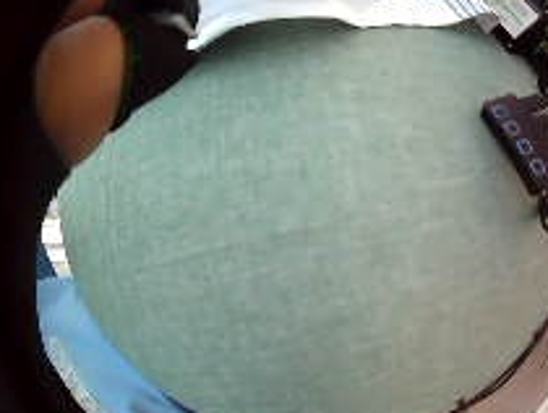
I want to know how far point column 356, row 317 is from the camera.

117 millimetres

Checking: how far is point column 457, row 372 from my camera right now?

89 millimetres

Which one is farther, camera-wise: point column 330, row 362 or point column 197, row 77?

Point column 197, row 77

